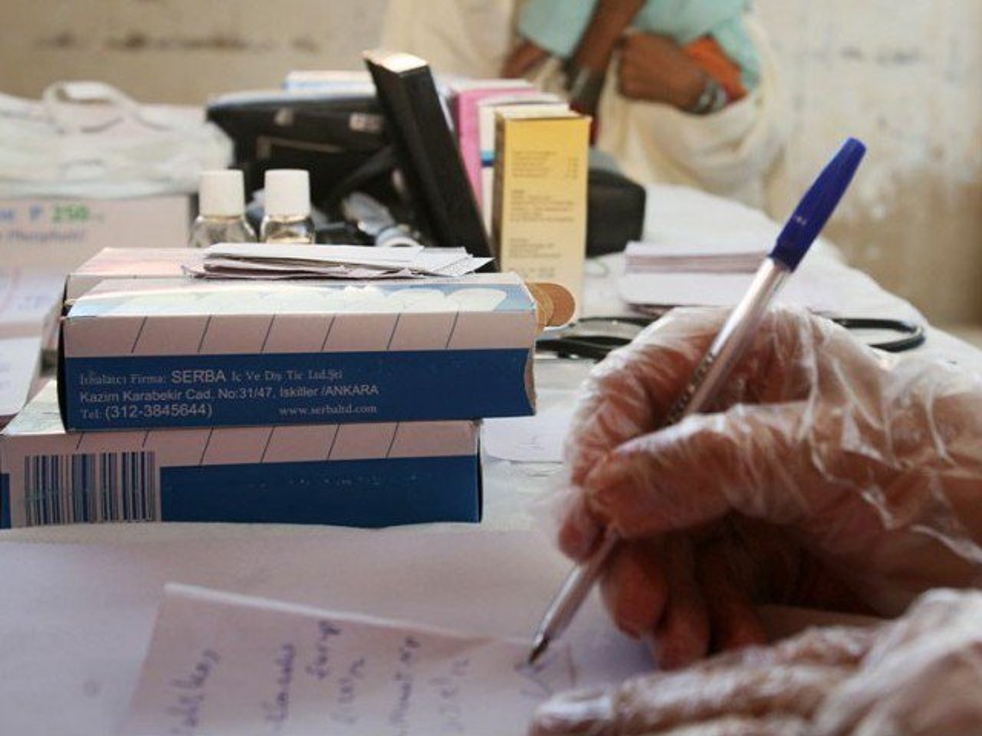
Give me the difference in range between the blue and white box located at x=298, y=351 and pixel x=973, y=626, the first being farther.
The blue and white box located at x=298, y=351 is 14.5 centimetres farther back.
What's the distance to the ballpoint pen located at x=721, y=359 from the camera position?
Somewhere near 51.5 centimetres.
Depth to pixel x=257, y=425, please.
Roughly 56.3 centimetres from the viewpoint.
Distance of pixel x=72, y=548 from camera < 100 centimetres? Yes or no?
yes
Find the real distance, not the image one, between the blue and white box located at x=298, y=351 and the ballpoint pen located at x=721, y=359.
It comes to 12.5 centimetres.
Roughly how far is pixel x=72, y=548 from pixel x=257, y=425 in the actual scene?
Estimated: 6.4 centimetres.
